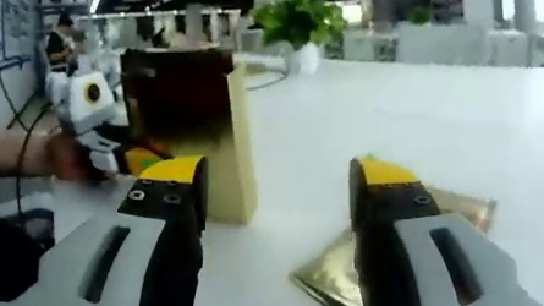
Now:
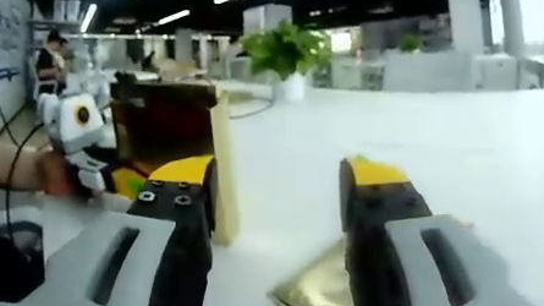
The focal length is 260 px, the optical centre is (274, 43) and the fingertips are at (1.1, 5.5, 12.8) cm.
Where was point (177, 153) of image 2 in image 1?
[193, 127]
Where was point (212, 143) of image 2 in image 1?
[229, 116]
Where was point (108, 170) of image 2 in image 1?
[120, 151]
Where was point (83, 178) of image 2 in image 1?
[95, 159]
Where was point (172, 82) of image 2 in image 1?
[184, 50]
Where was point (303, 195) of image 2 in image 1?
[320, 170]
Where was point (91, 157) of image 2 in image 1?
[102, 136]
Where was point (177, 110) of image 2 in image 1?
[192, 80]
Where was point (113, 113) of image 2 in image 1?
[124, 89]
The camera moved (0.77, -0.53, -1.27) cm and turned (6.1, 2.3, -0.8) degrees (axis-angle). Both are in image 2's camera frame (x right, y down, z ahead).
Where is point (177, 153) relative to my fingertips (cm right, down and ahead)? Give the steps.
In image 1: (193, 127)
Lens distortion: too large to triangulate
Depth ≈ 21.4 cm
Right of the camera ≈ -9.0 cm
Down from the camera ≈ 10.3 cm
From the fingertips = (right, down, depth) - fingertips = (-9.0, 10.3, 21.4) - (1.1, 5.5, 12.8) = (-10.1, 4.8, 8.6) cm
Between the fingers? no
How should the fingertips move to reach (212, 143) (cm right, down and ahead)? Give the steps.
In image 1: (229, 116)
Lens distortion: small
With the camera's turn undone = (229, 116) rotated by (-6.1, -2.3, 0.8) degrees = (215, 147)
Shift in y = 147 - 143 = 4 px, too small to triangulate
Depth ≈ 20.8 cm
Right of the camera ≈ -5.4 cm
Down from the camera ≈ 8.7 cm
From the fingertips = (right, down, depth) - fingertips = (-5.4, 8.7, 20.8) - (1.1, 5.5, 12.8) = (-6.5, 3.2, 8.0) cm
Between the fingers? no
